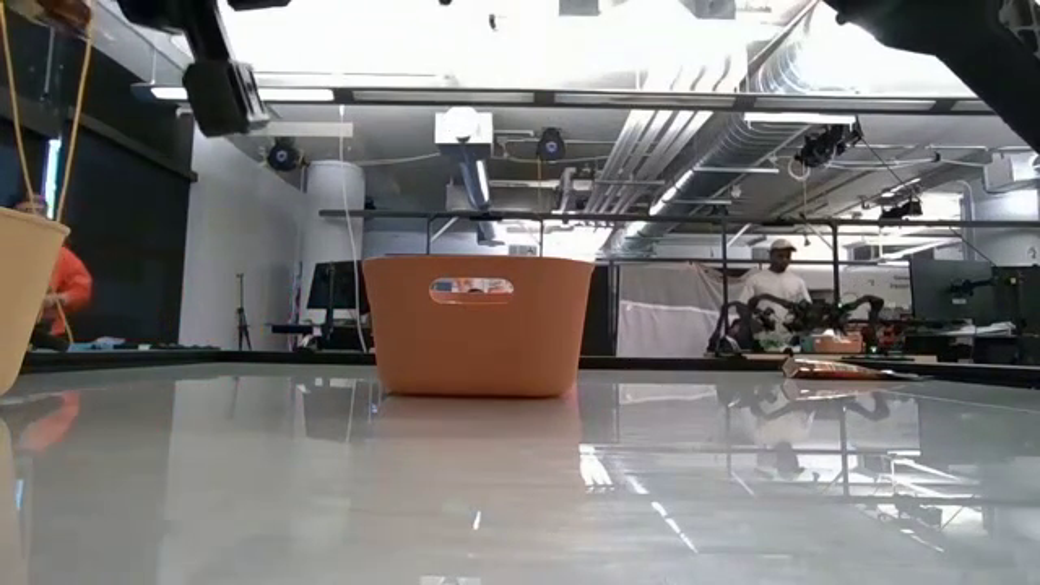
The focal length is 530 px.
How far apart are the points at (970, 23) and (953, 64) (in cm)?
3.3
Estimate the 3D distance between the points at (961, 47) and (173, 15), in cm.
45.3
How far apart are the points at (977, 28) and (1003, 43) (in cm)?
1.8
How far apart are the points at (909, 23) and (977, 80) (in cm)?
6.2
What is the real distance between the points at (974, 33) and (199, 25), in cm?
43.8
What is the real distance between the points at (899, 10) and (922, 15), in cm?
1.3
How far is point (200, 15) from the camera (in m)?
0.254
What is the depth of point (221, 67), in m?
0.245
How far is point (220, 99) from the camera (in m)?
0.245
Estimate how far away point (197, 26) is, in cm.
24.8
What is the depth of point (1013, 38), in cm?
31.7
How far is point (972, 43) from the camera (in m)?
0.332
